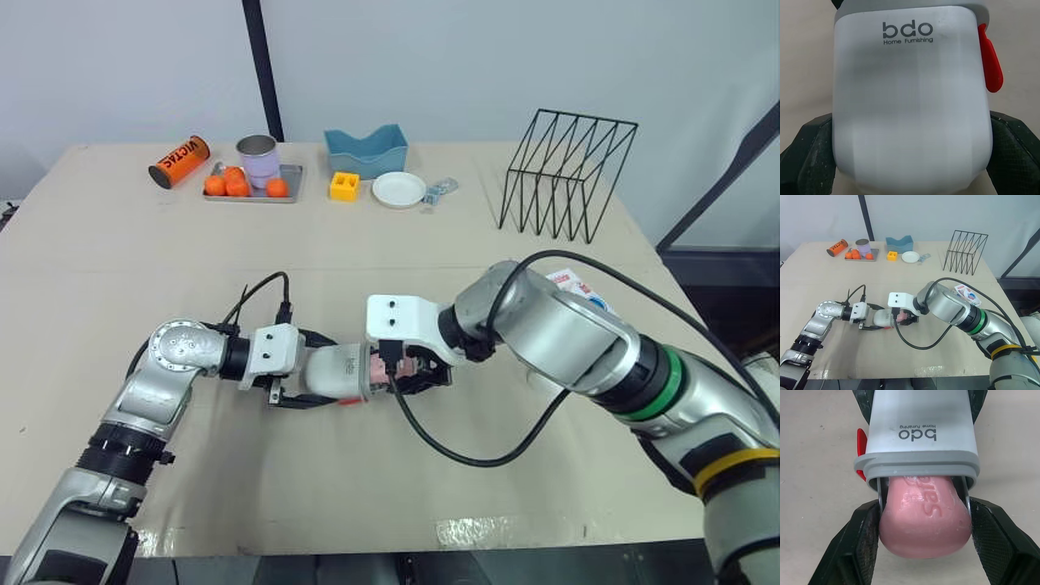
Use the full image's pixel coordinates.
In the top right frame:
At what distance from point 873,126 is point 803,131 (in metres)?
0.024

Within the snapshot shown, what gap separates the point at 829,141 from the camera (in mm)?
75

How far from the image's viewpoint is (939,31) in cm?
8.1

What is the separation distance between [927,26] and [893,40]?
0.015m

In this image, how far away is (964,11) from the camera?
8.5 cm

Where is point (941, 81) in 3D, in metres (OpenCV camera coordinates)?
(0.011, -0.006, 0.074)

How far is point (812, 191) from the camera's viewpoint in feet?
0.198

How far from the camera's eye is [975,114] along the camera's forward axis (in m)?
0.073

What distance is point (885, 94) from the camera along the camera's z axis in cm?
7.3

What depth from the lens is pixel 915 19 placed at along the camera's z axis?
82 millimetres

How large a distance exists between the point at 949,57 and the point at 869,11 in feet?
0.122

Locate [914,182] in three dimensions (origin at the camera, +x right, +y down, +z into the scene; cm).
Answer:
(0.1, 2.8, 6.6)

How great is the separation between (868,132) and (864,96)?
0.013 metres

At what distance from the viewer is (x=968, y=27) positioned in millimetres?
85
